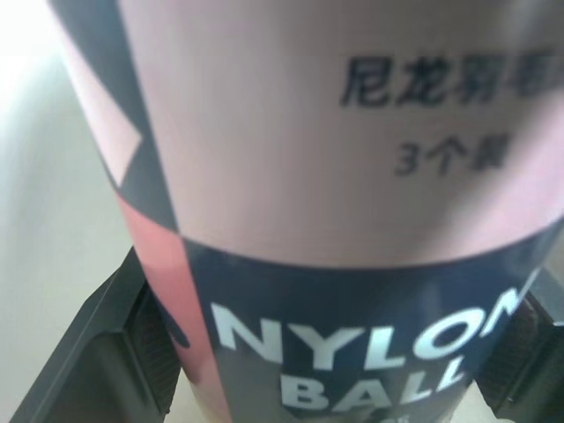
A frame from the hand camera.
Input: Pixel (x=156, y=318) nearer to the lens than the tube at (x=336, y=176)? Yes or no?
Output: No.
